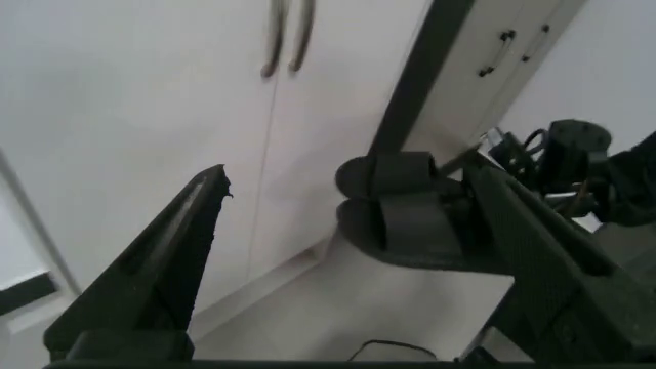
Which is nearer in depth, the spot at x=66, y=188 or the spot at x=122, y=224?
the spot at x=66, y=188

Which is nearer in depth, the spot at x=352, y=55 or the spot at x=423, y=280?
the spot at x=352, y=55

Which is nearer in depth, the spot at x=18, y=203 or the spot at x=381, y=282?
the spot at x=18, y=203

What distance is there between the spot at x=18, y=203 and the spot at x=122, y=224?
about 81mm

